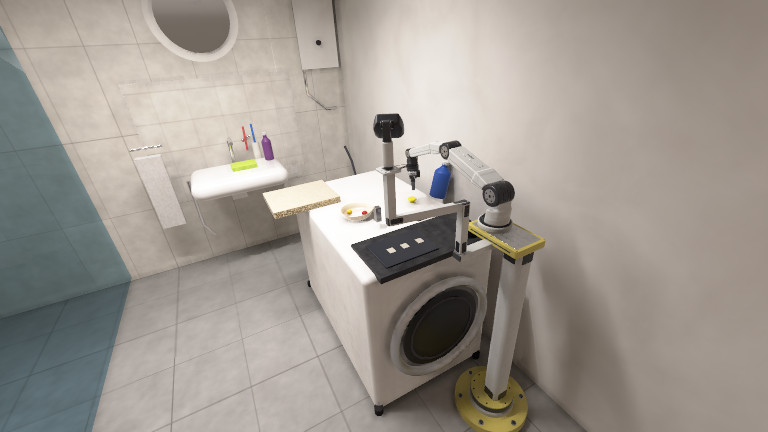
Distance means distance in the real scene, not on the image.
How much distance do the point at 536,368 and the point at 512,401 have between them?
251 mm

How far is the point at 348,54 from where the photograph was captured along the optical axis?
9.038 ft

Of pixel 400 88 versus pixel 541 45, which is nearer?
pixel 541 45

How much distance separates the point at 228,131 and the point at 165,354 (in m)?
1.729

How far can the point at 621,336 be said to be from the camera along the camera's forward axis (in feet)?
4.166

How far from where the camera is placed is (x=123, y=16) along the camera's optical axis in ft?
7.069

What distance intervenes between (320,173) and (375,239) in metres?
1.903

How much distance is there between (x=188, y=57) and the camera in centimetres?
239.8

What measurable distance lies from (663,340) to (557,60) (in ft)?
3.536

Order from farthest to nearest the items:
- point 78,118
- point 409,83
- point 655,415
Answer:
1. point 78,118
2. point 409,83
3. point 655,415

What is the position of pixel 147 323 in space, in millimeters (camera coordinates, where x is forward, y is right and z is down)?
(2342, -1720, 782)

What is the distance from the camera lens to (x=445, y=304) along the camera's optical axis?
4.971 feet

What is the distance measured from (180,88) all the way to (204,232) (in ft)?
4.031

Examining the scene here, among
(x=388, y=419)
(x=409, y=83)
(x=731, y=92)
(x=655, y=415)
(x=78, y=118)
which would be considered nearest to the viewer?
(x=731, y=92)

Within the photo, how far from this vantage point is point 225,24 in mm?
2412

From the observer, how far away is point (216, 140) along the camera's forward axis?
269.3 centimetres

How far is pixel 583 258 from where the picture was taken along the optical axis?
1.325m

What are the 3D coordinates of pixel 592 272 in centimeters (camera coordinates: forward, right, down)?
(130.6, 84.6, 22.9)

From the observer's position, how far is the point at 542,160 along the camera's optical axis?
1.372 meters

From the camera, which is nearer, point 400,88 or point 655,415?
point 655,415

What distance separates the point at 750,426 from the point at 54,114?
12.447 ft

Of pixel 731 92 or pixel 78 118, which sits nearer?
pixel 731 92

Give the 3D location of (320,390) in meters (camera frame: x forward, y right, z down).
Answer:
(1.809, -0.357, 0.980)
